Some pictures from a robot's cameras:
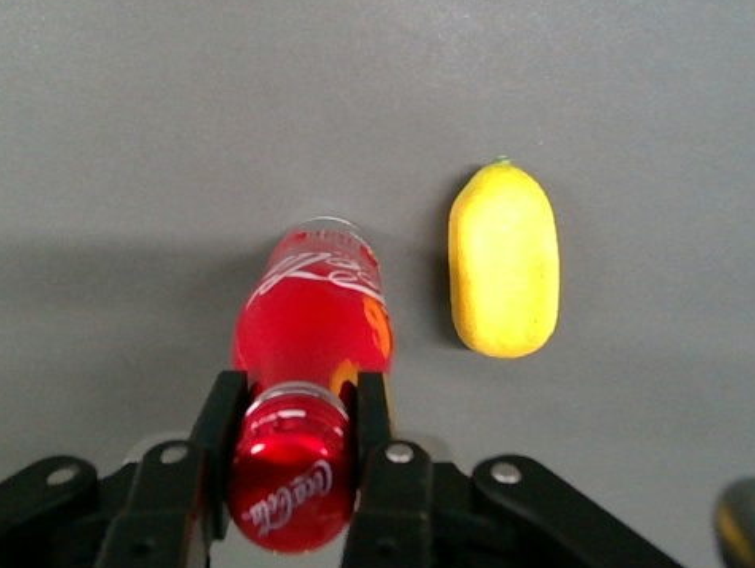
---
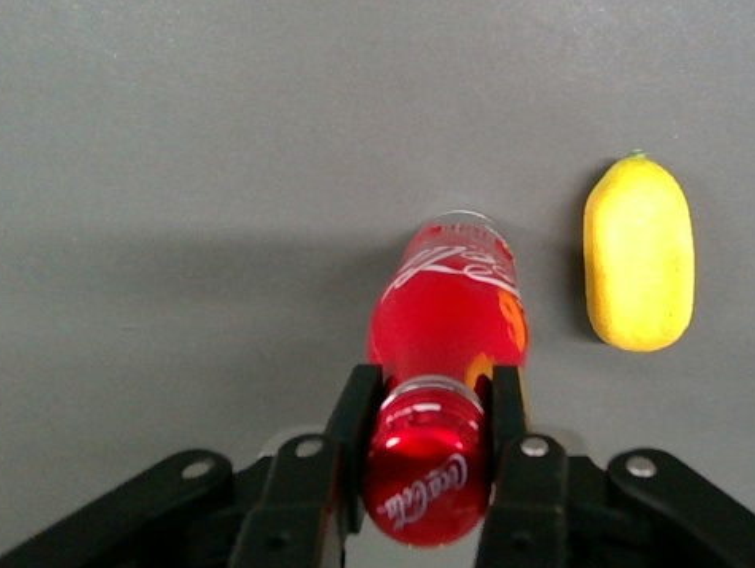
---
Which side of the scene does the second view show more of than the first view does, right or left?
Left

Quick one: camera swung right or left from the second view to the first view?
Right

